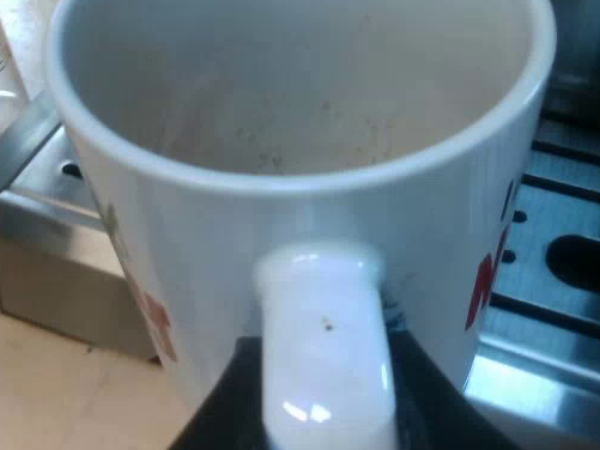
Please determine how far apart the tray grille seen at (x=598, y=265) and the mug seen at (x=298, y=73) are. Report lengths in centimetres. Reply in plain English.
=> The real-world distance between the tray grille seen at (x=598, y=265) and the mug seen at (x=298, y=73) is approximately 11.4 cm.
Which is farther away in this picture, the mug seen at (x=298, y=73) or the tray grille seen at (x=598, y=265)? Reply in plain English.
=> Of the two, the mug seen at (x=298, y=73) and the tray grille seen at (x=598, y=265), the farther is the tray grille.
The spot at (x=455, y=58) closer than the spot at (x=218, y=147)? True or false?
=> true
the spot at (x=515, y=34) or the spot at (x=595, y=120) nearer to camera
Reply in plain English.
=> Of the two, the spot at (x=515, y=34) and the spot at (x=595, y=120), the one nearest the camera is the spot at (x=515, y=34).
How far does the spot at (x=145, y=306) lie from the point of view of this shot, in centimetres? Reply in plain English.
=> The depth of the spot at (x=145, y=306) is 13.9 cm.
Distance of the spot at (x=102, y=418) from the lens, in centimetres? Reply in plain English.
=> The camera is separated from the spot at (x=102, y=418) by 25.2 cm.
Less than 30 cm from the camera: is that where the spot at (x=314, y=58) is? True or false?
=> true
